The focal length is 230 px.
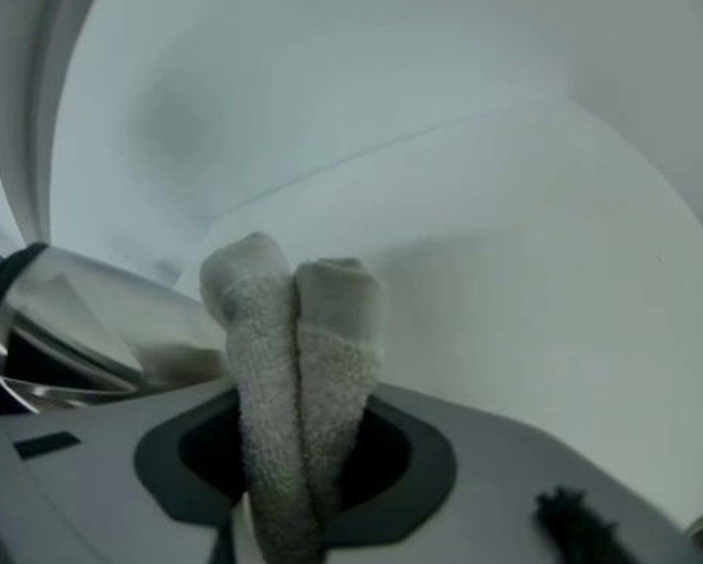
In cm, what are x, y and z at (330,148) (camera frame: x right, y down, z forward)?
(-2.8, -23.0, 36.1)

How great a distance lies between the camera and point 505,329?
15.9 centimetres

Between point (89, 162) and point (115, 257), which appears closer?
point (89, 162)

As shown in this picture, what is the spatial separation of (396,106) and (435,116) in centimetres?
6.0

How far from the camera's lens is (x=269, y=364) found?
73mm

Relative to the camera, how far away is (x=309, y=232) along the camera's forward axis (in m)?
0.312

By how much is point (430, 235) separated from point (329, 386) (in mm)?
193

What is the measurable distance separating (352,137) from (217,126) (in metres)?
0.253

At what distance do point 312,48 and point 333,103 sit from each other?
8.8cm

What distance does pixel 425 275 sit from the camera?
209mm

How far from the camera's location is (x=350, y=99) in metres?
0.287

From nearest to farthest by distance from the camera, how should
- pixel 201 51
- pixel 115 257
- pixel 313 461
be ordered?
pixel 313 461
pixel 201 51
pixel 115 257

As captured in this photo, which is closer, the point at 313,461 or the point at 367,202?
the point at 313,461

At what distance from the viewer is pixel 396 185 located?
0.939 ft

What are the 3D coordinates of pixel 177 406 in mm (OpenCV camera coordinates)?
(-55, 44, 60)

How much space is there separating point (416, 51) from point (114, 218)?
1085mm

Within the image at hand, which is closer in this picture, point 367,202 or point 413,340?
point 413,340

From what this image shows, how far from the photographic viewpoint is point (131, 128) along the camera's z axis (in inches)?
11.66

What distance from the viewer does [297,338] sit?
0.260ft

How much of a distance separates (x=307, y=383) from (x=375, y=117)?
374mm

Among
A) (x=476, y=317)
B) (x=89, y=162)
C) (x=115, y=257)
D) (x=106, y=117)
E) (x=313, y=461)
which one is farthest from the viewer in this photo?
(x=115, y=257)

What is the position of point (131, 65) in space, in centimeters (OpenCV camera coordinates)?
(-37.3, -38.7, 18.5)

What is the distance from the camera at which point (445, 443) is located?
5.9cm
